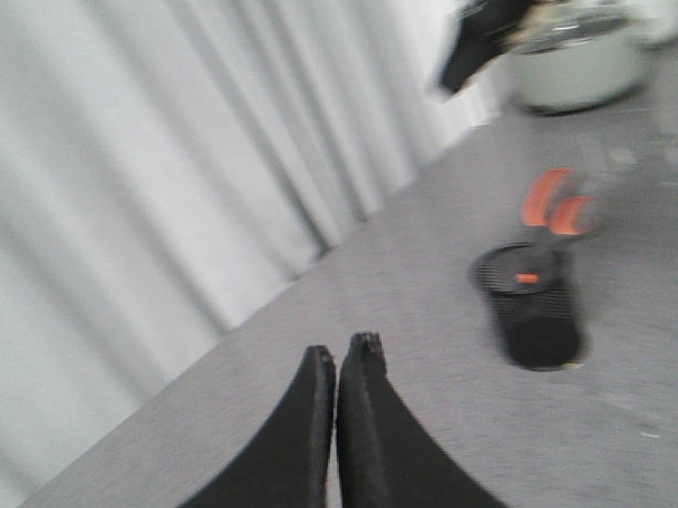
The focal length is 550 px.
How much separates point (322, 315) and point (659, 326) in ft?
1.30

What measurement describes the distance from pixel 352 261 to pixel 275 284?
0.410 ft

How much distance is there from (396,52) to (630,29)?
42.5 centimetres

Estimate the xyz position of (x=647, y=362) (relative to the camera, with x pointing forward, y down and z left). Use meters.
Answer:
(0.506, 0.097, -0.277)

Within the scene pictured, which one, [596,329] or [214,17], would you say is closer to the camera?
[596,329]

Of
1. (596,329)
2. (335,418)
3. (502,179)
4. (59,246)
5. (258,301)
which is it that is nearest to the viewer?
(335,418)

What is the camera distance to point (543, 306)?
508 mm

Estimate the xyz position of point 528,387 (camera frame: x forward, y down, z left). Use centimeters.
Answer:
(52.8, 12.5, -17.8)

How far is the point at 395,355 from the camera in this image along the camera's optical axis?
0.63m

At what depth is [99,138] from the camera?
2.149 feet

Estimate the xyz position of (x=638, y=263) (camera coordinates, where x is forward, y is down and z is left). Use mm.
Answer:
(629, 10, -338)

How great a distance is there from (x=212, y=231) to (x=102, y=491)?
1.096 feet

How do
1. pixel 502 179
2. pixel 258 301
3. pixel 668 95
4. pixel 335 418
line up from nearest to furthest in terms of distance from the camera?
pixel 335 418 → pixel 258 301 → pixel 502 179 → pixel 668 95

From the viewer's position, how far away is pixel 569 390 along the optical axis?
1.667 ft

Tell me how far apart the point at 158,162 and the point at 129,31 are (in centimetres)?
16.1

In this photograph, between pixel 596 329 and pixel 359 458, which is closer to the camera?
pixel 359 458

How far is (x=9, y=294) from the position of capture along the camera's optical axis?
59.6 centimetres

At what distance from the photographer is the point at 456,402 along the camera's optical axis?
0.54 metres

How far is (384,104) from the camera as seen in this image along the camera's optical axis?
40.15 inches

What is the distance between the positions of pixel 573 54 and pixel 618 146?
0.770ft

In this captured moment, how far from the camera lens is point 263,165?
84.5cm

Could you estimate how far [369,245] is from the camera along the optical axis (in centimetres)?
88.8

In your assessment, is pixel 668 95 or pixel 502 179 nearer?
pixel 502 179
